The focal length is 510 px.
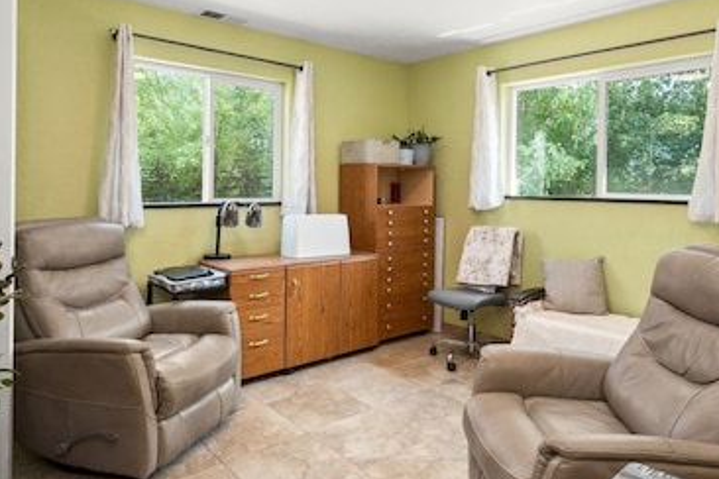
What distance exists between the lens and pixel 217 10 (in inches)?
136

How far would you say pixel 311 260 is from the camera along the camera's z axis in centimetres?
380

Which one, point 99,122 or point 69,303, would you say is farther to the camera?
point 99,122

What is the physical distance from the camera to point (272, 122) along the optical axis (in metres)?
4.15

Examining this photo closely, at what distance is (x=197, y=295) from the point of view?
3513 millimetres

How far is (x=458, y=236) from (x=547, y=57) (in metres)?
1.61

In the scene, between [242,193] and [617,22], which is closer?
[617,22]

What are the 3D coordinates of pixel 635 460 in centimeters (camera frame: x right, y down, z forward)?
(72, 56, 135)

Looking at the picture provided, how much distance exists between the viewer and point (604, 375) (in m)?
2.12

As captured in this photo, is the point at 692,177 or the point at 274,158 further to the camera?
the point at 274,158

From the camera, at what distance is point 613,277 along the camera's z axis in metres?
3.39

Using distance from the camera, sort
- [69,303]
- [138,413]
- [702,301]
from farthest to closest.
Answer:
[69,303], [138,413], [702,301]

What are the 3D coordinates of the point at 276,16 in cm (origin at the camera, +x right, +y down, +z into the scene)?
(-58, -158, 353)

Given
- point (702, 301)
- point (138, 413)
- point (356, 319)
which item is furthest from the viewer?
point (356, 319)

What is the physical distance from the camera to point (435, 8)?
3.29 meters

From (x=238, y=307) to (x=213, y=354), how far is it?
2.38ft

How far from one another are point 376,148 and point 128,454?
8.96 ft

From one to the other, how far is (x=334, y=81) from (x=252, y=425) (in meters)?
2.77

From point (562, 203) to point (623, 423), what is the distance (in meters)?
2.09

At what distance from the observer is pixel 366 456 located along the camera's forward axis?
101 inches

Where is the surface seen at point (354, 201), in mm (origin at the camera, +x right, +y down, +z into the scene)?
(-28, -344, 4329)

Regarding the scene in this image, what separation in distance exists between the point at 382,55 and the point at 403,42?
489 mm

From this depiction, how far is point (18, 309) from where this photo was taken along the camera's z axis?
2.58m
